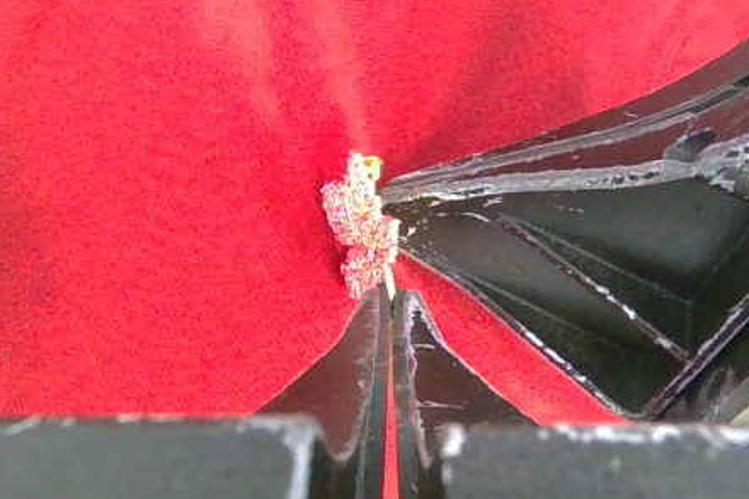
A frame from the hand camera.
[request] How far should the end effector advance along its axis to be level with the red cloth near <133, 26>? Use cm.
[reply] 5 centimetres in the pointing direction.
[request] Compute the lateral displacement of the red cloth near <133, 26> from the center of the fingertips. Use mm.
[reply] Roughly 60 millimetres left.
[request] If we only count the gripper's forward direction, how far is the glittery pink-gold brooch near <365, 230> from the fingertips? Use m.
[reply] Approximately 0.02 metres.
